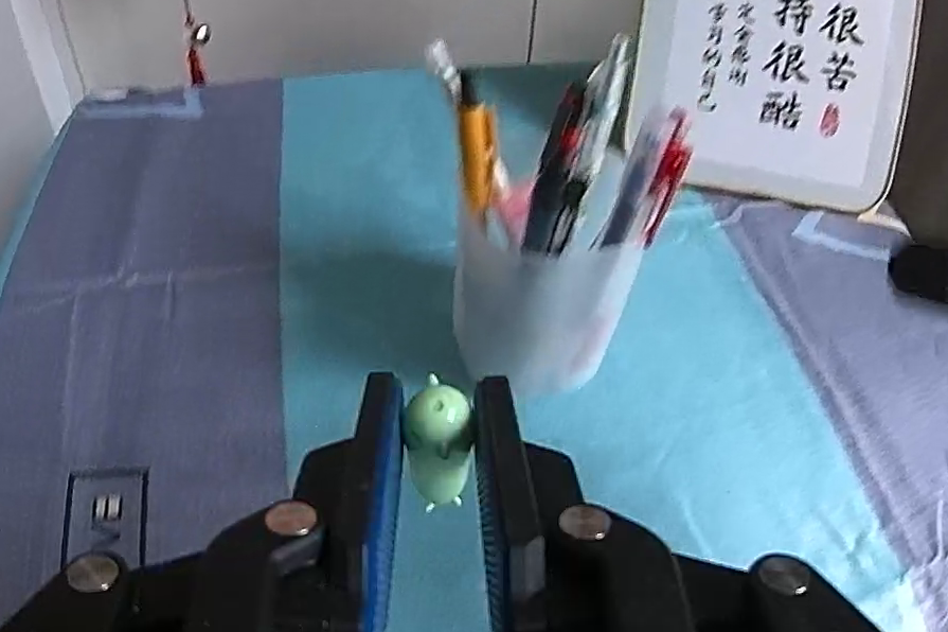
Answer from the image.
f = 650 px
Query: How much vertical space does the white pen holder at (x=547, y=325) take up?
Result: 0.09 m
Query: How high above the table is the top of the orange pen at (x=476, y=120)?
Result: 0.12 m
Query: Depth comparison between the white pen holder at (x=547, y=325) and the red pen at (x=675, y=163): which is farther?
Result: the white pen holder
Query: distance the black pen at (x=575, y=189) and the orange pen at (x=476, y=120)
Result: 0.06 m
